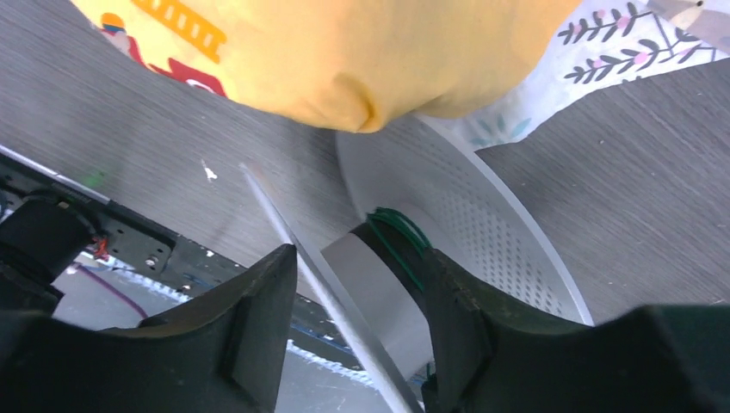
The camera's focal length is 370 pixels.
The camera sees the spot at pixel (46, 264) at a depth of 31.5cm.
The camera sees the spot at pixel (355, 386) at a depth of 54.9cm.
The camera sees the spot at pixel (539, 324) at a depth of 7.0cm.
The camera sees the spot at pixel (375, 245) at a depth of 21.1cm.
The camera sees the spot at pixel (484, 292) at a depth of 9.3cm.
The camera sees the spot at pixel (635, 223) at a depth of 26.7cm.
